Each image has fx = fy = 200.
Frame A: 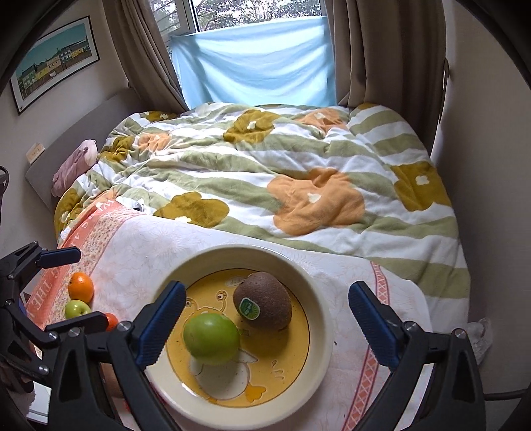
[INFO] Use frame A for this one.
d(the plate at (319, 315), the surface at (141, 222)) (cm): 34
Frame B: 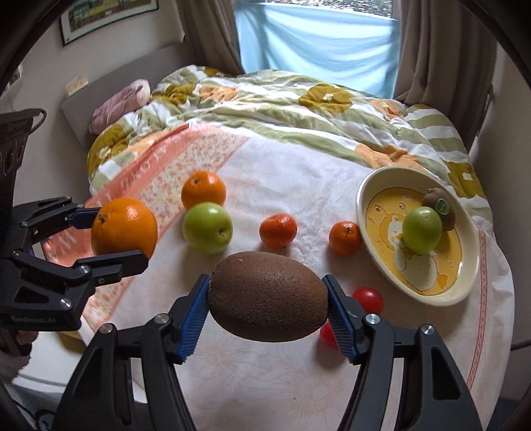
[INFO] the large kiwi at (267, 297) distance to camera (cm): 9
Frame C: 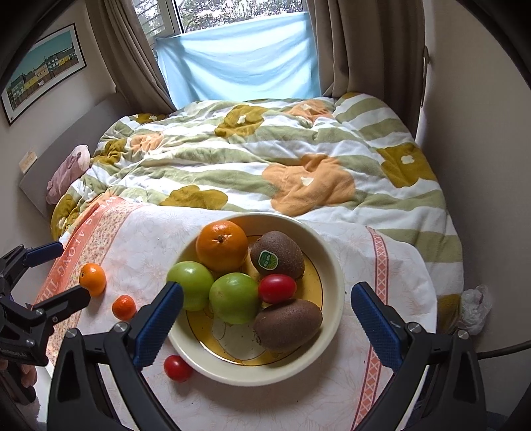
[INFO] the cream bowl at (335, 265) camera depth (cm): 20
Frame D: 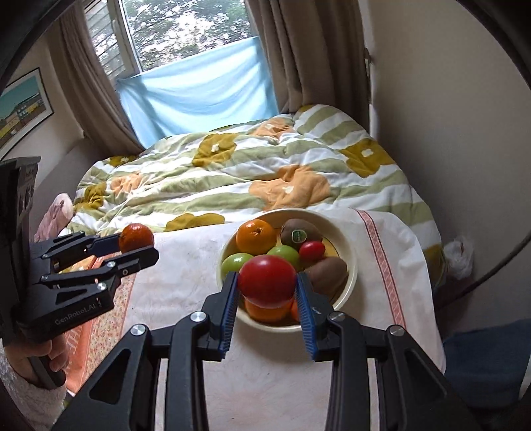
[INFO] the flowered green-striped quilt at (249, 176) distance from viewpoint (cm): 78
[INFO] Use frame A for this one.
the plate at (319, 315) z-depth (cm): 17
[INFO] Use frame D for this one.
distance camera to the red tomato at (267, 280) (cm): 11
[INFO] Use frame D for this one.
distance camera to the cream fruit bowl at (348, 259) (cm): 27
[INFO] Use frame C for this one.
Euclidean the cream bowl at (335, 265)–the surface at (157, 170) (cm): 86
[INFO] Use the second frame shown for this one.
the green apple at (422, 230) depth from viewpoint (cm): 17
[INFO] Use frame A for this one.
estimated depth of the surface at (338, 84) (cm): 83
